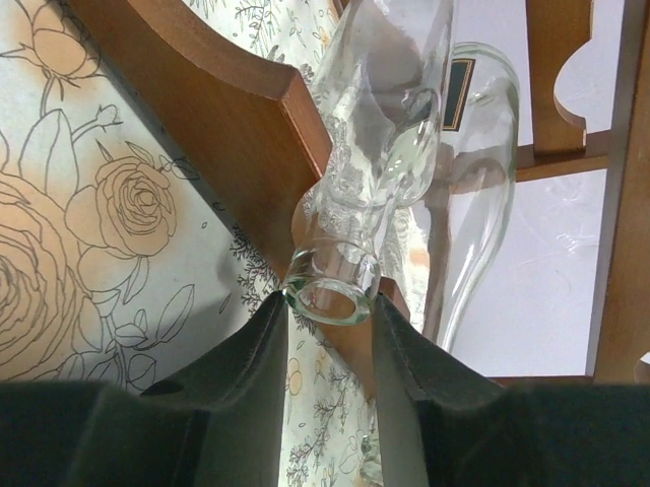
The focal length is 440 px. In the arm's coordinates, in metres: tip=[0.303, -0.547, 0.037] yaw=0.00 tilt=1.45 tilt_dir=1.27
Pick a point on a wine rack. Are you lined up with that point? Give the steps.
Wine rack: pixel (243, 133)
Going straight down, the gripper lands at: (333, 303)
Error right in the image ≈ -0.054 m
Error up in the image ≈ 0.034 m
Image right, in the arm's axes = (cos(yaw), sin(yaw)) = (cos(0.00), sin(0.00)) = (1.000, 0.000)
Image up, in the arm's axes = (-sin(yaw), cos(yaw)) = (0.000, 1.000)
Move = error right × image right + error up × image up = -0.054 × (1.000, 0.000) + 0.034 × (0.000, 1.000) = (-0.054, 0.034) m
Goal = tip + move = (0.303, -0.547) + (-0.054, 0.034) = (0.249, -0.513) m
Distance to move = √((-0.054)² + 0.034²) = 0.064 m
Lined up (within 0.02 m)? 0.064 ≥ 0.02, so no
